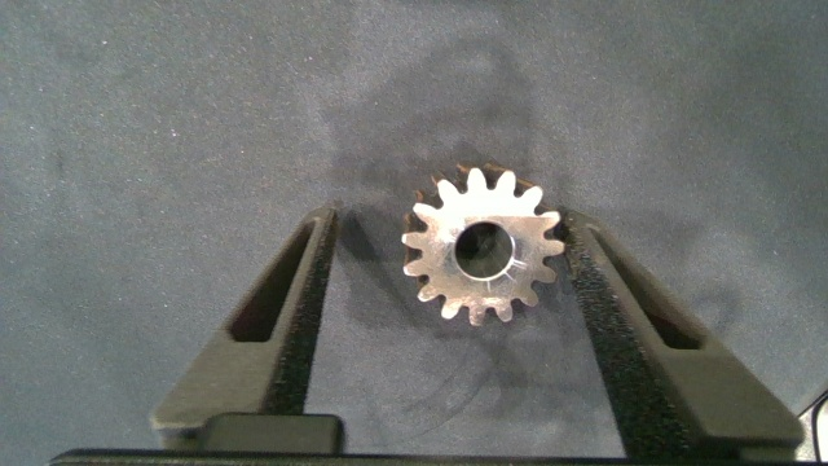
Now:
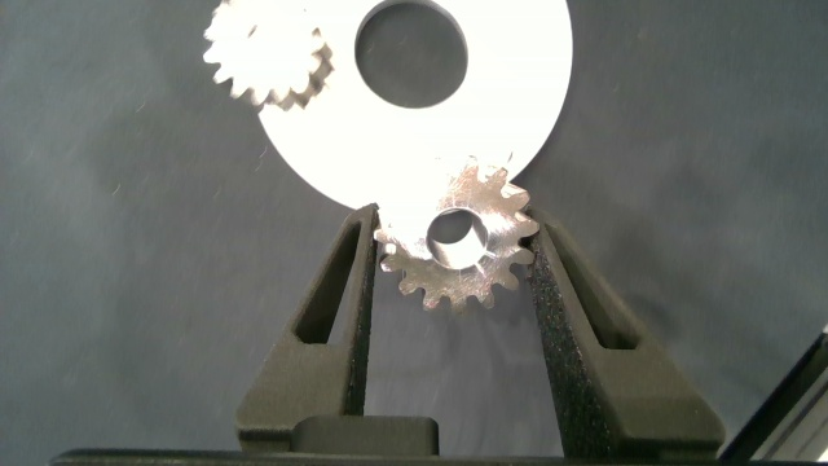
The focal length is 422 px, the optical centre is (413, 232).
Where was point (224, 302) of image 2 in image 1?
[116, 144]
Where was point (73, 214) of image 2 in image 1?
out of view
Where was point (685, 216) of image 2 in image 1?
out of view
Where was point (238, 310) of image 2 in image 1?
[140, 157]
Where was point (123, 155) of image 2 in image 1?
out of view
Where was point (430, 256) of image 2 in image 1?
moved
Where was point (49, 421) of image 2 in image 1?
out of view
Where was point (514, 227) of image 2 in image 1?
moved
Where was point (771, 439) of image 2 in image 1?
out of view
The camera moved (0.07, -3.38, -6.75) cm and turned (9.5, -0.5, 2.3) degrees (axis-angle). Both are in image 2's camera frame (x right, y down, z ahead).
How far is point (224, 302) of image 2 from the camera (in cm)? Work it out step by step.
Match in image 1: (116, 144)
Lens distortion: small
With the camera's turn undone = (116, 144) rotated by (-9.5, 0.5, -2.3) degrees = (125, 227)
Parallax in x = 125 - 224 = -99 px
Pixels from centre = 125 - 413 = -288 px
Depth = (focal length * move right - pixels from centre * move ahead) / parallax = (422 * 0.07 - (-288) * (-6.75)) / (-99) = (29.54 - 1944) / (-99) = -1914.46 / (-99) = 19.3 cm
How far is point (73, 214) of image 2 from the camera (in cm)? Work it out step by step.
Match in image 1: out of view, so can't triangulate
Estimated depth ≈ 18.6 cm
